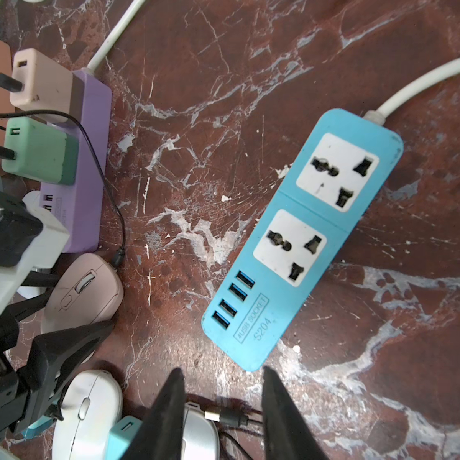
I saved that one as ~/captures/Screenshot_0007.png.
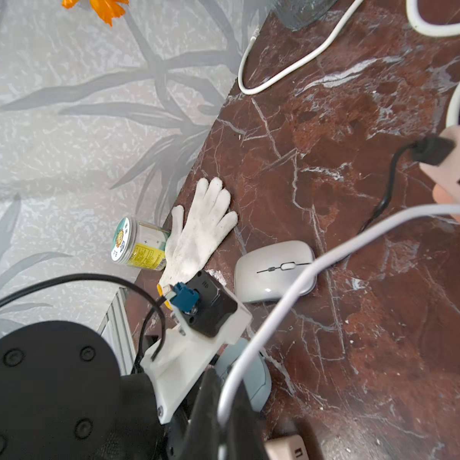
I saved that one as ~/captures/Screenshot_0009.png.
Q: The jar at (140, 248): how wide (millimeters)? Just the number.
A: 94
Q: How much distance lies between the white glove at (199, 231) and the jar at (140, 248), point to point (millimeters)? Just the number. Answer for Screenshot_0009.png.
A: 111
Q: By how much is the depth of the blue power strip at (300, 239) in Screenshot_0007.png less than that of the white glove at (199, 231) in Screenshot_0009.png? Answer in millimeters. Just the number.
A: 267
